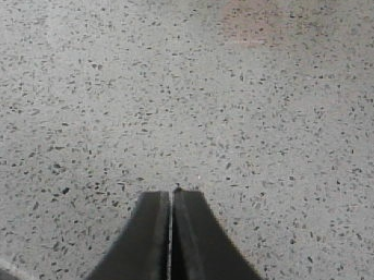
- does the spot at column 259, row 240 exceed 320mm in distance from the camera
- No
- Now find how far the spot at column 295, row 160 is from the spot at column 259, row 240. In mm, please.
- 50mm
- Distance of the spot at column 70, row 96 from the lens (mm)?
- 283mm
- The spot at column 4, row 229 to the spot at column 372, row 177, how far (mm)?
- 178mm
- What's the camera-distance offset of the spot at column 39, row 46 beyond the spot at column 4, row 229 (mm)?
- 65mm
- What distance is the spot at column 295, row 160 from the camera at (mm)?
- 276mm
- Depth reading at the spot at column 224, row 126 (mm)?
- 284mm
